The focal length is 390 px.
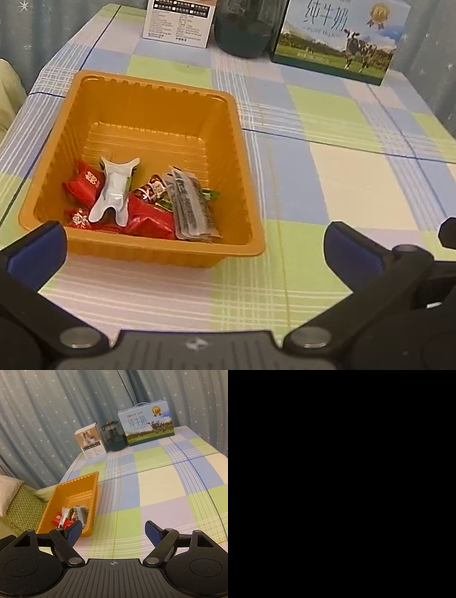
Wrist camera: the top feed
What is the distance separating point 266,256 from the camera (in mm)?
430

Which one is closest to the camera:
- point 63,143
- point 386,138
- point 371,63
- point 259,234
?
point 259,234

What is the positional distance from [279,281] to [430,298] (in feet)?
1.082

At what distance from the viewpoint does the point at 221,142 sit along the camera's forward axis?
1.619 feet

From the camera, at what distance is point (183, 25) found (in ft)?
2.421

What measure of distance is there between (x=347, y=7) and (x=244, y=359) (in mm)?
814

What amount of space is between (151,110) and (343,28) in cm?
48.2

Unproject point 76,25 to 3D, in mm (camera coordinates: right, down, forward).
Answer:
(-411, -425, 950)

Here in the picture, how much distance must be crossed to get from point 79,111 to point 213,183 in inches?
7.43

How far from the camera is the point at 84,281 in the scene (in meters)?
0.348

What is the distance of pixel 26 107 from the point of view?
1.661 feet

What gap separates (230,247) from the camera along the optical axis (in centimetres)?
34.4

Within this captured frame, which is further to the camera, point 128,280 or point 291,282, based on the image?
point 291,282

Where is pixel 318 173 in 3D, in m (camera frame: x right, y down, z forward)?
(0.131, -0.015, 0.562)

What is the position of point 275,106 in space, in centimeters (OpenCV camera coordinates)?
(8.1, -13.4, 66.6)

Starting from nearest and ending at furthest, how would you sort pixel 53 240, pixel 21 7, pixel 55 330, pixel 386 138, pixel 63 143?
pixel 55 330, pixel 53 240, pixel 63 143, pixel 386 138, pixel 21 7

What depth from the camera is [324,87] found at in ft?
2.538

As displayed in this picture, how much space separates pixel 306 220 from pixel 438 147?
1.353 ft

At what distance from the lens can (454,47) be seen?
0.994m

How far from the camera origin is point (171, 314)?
0.351 meters

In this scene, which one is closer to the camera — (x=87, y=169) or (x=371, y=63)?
(x=87, y=169)

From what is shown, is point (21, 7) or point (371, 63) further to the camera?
point (21, 7)

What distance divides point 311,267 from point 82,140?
316 mm
